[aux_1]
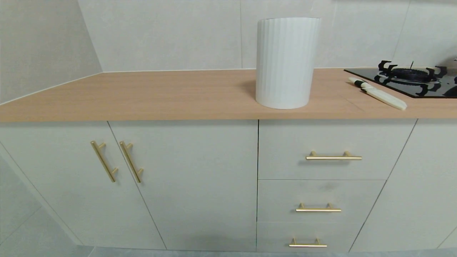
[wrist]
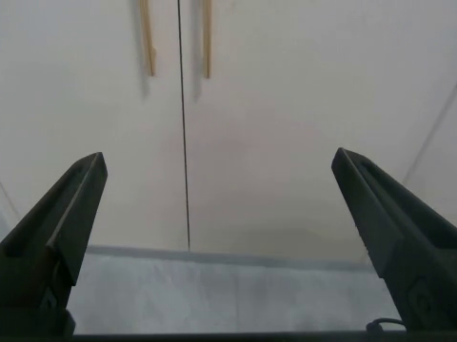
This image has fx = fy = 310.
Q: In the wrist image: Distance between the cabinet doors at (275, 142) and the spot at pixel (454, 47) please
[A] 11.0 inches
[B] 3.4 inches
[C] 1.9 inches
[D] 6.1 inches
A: A
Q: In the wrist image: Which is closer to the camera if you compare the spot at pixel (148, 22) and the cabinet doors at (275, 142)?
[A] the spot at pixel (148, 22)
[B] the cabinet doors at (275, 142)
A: A
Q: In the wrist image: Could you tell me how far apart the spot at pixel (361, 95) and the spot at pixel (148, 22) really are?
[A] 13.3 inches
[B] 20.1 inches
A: A
